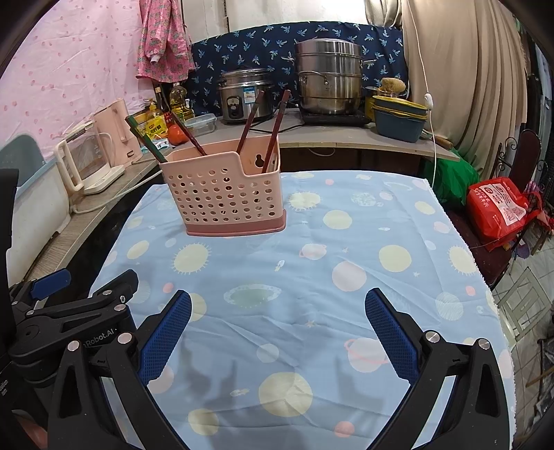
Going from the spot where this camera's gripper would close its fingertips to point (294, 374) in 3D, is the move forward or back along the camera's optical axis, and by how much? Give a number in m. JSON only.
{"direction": "forward", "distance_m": 0.057}

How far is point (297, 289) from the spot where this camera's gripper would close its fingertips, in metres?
0.14

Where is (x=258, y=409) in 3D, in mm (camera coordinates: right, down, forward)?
(-20, 175, 159)

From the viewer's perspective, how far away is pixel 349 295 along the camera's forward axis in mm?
251

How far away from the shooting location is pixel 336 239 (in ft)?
1.08

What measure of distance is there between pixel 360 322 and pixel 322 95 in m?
0.78

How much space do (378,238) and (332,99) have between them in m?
0.64

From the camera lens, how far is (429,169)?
69.9 cm

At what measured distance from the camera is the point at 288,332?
0.22 m

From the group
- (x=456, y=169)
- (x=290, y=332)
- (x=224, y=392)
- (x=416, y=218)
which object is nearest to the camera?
(x=224, y=392)

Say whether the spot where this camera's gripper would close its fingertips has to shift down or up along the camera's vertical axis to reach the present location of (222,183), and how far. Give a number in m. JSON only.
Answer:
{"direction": "up", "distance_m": 0.108}

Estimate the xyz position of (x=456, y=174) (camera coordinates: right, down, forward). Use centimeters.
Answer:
(75.8, -24.6, 65.3)

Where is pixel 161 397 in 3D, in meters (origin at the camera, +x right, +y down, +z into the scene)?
(-0.133, 0.187, 0.162)

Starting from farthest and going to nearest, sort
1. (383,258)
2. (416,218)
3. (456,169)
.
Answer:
1. (456,169)
2. (416,218)
3. (383,258)

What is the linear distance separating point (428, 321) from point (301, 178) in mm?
393

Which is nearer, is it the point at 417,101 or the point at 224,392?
the point at 224,392

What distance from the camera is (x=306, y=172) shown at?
505 millimetres

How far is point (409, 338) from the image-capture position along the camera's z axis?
0.200 ft

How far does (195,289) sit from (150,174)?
1.623 ft

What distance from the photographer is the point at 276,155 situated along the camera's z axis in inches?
12.63

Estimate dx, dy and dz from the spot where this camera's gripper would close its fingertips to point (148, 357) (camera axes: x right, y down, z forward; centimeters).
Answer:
(-4.6, 0.7, -7.4)

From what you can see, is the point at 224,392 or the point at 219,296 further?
the point at 219,296

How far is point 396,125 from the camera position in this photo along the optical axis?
59.5cm

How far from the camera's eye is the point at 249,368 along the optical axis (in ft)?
0.64

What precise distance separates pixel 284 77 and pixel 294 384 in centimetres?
125.4

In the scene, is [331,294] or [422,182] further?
[422,182]

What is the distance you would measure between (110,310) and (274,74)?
48.54 inches
